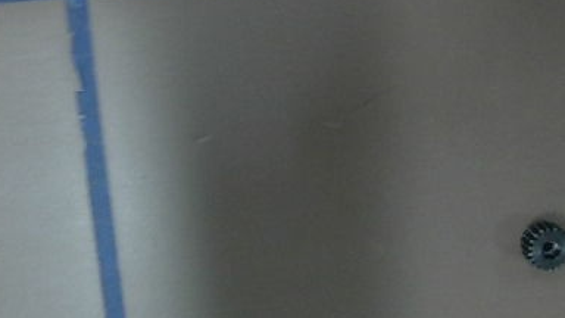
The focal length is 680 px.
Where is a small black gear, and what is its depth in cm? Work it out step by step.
Position in the image: (546, 242)
Endpoints: (536, 265), (556, 224)
Span in pixels = √((556 − 536)² + (265 − 224)²) = 46 px
Physical span ≈ 2.2 cm
Depth = focal length × physical span / span in pixels = 680 × 2.2 / 46 = 32.5 cm
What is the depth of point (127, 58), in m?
0.31
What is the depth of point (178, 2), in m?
0.31
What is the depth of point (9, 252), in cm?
33.4
